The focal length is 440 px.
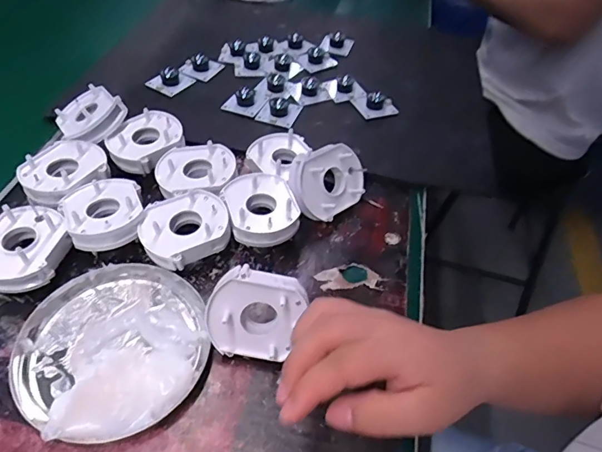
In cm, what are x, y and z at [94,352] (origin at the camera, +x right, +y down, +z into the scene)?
(-14.4, 8.8, 30.7)

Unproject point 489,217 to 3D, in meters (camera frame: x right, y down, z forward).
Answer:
(0.467, -0.021, 1.091)

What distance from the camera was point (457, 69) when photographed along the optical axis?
0.74 metres

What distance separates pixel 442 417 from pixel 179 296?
0.688ft

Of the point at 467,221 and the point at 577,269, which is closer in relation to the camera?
the point at 467,221

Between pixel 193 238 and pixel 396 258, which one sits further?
pixel 396 258

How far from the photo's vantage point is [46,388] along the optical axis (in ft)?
0.97

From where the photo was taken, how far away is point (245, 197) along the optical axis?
379 millimetres

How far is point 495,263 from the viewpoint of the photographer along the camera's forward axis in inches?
44.87

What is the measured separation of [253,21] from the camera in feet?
2.18

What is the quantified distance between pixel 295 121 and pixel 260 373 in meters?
0.28

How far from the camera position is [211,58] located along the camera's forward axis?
571 millimetres

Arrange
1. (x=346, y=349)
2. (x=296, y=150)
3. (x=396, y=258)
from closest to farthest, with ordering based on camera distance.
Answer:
(x=346, y=349)
(x=396, y=258)
(x=296, y=150)

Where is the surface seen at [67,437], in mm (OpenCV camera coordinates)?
(-140, 127, 265)

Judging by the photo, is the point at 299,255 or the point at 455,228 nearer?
the point at 299,255

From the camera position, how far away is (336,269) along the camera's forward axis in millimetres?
374

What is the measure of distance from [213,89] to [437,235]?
30.52 inches

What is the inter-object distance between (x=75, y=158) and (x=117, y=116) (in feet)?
0.20

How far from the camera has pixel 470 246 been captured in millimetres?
1129

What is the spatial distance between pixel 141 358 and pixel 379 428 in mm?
166

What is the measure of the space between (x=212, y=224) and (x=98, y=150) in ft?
0.46

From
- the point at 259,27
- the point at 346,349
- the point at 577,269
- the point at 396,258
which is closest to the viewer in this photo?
the point at 346,349

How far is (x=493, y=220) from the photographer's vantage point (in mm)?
1101
